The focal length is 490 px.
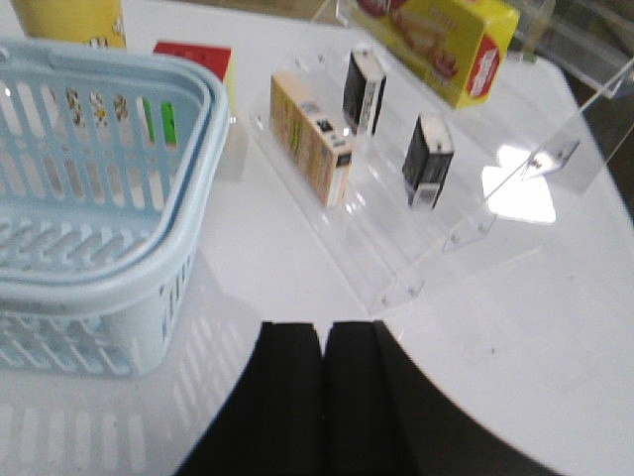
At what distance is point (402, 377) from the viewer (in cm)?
9.1

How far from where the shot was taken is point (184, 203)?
0.922 feet

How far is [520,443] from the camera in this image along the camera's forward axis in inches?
15.82

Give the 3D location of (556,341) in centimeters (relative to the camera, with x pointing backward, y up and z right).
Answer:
(-47.0, -11.0, 23.1)

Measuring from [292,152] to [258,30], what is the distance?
333 mm

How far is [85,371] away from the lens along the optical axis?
37.3 cm

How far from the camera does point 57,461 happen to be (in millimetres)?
356

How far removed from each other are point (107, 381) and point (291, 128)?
1.037 feet

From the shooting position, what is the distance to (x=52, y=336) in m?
0.317

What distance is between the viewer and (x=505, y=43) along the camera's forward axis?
1.340 feet

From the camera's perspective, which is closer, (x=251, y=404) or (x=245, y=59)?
(x=251, y=404)

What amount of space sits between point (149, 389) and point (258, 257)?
158 millimetres

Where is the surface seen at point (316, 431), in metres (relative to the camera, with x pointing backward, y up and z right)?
(-0.079, -0.033, 0.000)

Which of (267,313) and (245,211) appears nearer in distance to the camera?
(267,313)

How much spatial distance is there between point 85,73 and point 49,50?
30 mm

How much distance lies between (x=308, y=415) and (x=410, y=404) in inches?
0.68

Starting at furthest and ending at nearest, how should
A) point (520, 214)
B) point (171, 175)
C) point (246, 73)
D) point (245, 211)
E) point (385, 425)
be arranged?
point (246, 73) → point (520, 214) → point (245, 211) → point (171, 175) → point (385, 425)

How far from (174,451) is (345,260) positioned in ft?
0.767

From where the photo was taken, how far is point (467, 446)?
7.1 cm

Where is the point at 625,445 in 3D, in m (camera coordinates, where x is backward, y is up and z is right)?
(-0.410, -0.183, 0.261)

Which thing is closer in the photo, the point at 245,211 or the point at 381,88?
the point at 381,88

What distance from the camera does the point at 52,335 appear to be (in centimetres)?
31.5

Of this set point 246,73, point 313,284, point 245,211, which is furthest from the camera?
point 246,73
